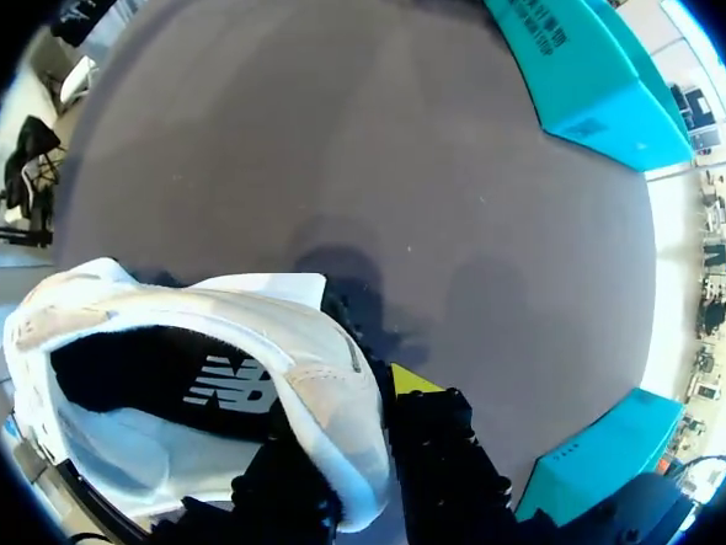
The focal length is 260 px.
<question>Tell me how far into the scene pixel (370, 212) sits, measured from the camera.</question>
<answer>Approximately 19 cm.</answer>
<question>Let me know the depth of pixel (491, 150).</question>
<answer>Maybe 20 cm.</answer>
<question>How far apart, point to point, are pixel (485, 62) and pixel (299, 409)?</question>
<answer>roughly 34 cm</answer>
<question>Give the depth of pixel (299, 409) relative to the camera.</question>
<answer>Its depth is about 7 cm.</answer>
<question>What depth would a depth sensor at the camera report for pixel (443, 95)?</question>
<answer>Somewhere near 19 cm.</answer>
